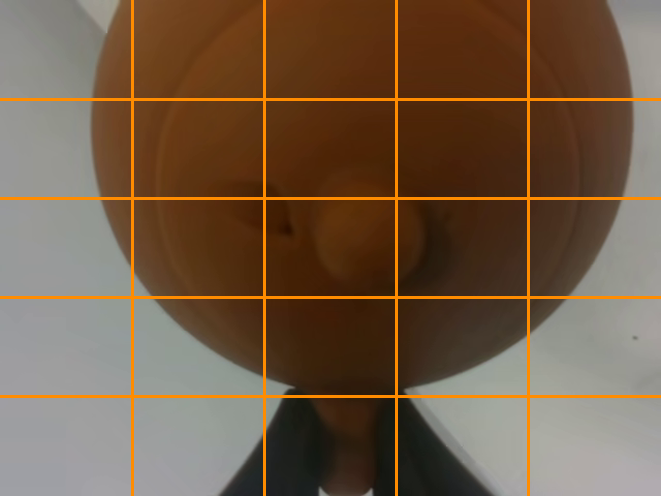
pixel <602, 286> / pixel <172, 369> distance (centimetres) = 22
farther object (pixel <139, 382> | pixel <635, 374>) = pixel <139, 382>
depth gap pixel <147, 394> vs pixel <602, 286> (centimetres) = 8
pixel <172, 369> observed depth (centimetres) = 34
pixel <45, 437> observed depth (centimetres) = 31
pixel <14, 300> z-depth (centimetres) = 28
